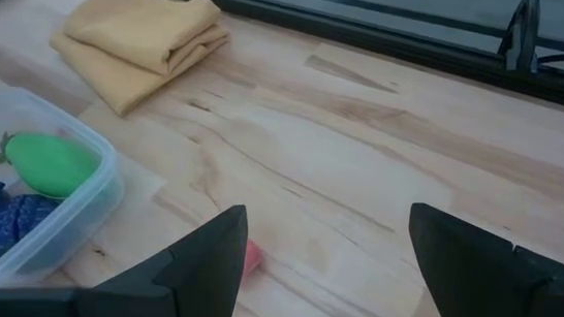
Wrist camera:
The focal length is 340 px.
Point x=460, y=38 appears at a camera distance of 31 centimeters.
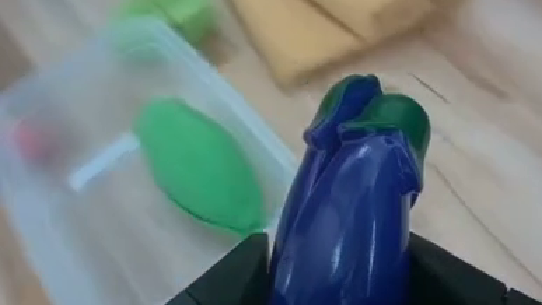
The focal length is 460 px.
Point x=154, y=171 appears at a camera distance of 24 centimeters.
